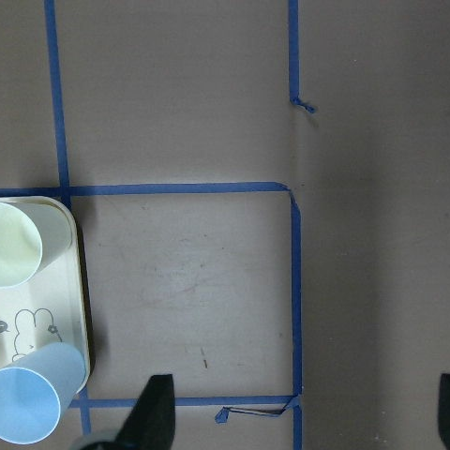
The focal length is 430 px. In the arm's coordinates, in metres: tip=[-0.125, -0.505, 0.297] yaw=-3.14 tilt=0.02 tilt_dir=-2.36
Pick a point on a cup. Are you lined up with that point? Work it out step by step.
Cup: at (25, 396)
Spot straight below the gripper: (287, 251)
Error right in the image ≈ -0.276 m
Error up in the image ≈ -0.143 m
Image right, in the arm's axes = (cos(yaw), sin(yaw)) = (cos(-3.14), sin(-3.14)) = (-1.000, -0.002)
Image up, in the arm's axes = (-sin(yaw), cos(yaw)) = (0.002, -1.000)
Move = error right × image right + error up × image up = -0.276 × (-1.000, -0.002) + (-0.143) × (0.002, -1.000) = (0.276, 0.144) m
Goal = tip + move = (-0.125, -0.505) + (0.276, 0.144) = (0.151, -0.361) m
Distance to move = √(0.276² + 0.144²) = 0.311 m
Lined up (within 0.02 m)? 0.311 ≥ 0.02, so no
